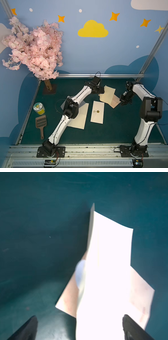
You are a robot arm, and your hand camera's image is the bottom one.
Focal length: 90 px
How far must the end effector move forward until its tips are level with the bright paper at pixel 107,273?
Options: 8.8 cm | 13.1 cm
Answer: 8.8 cm
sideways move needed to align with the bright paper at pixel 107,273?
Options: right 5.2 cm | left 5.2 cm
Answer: right 5.2 cm
